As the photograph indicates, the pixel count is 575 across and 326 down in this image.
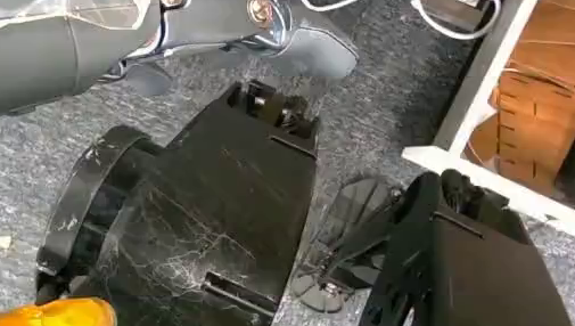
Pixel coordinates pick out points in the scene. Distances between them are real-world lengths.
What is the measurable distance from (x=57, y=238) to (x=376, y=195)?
0.556m

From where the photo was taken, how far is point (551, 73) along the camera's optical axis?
0.676 m

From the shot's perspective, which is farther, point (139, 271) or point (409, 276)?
point (409, 276)

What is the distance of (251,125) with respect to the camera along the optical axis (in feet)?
1.117

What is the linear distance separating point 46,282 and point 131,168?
0.255ft

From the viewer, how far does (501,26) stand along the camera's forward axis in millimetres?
652

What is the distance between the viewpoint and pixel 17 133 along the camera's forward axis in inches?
29.50

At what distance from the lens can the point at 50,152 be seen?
754 millimetres

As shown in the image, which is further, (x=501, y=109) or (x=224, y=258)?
(x=501, y=109)

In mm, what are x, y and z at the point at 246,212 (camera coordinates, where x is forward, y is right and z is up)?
(268, -23, -27)

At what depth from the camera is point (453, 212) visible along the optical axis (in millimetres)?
354

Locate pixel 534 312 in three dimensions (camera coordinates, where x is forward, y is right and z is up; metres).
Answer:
(0.291, 0.140, -0.086)

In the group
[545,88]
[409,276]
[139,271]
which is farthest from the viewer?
[545,88]

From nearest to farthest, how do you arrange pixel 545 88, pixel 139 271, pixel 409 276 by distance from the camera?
pixel 139 271 < pixel 409 276 < pixel 545 88

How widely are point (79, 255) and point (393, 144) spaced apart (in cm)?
56.7

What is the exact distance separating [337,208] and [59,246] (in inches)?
20.98

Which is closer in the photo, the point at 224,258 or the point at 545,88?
the point at 224,258

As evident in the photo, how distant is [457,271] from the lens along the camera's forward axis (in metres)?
0.297

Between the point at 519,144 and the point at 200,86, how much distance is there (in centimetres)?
46.0

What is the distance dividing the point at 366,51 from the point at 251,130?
0.442 m

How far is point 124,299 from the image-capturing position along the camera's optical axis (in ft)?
0.691

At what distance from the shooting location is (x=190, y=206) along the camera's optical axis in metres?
0.256

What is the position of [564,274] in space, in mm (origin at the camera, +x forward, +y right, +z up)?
(743, 398, -162)
